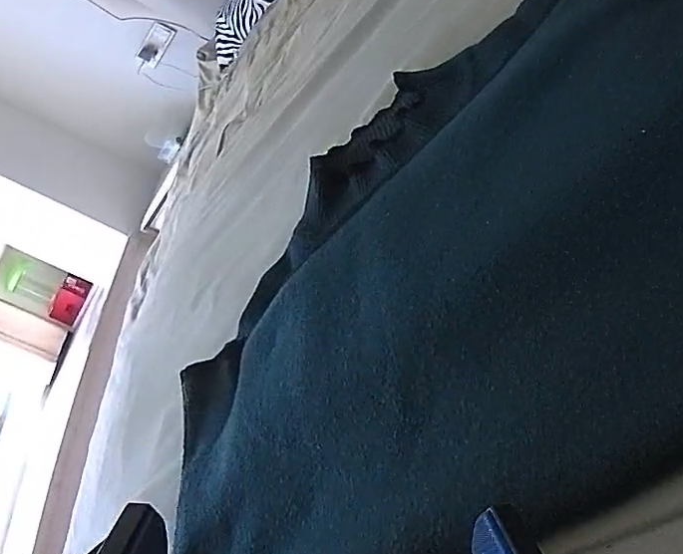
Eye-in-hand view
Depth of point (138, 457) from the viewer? 57.6 centimetres
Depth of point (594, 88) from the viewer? 23.7 centimetres
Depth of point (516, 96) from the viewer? 28.8 centimetres
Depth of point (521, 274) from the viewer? 23.2 centimetres
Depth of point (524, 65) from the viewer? 29.1 centimetres
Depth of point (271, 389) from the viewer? 36.9 centimetres
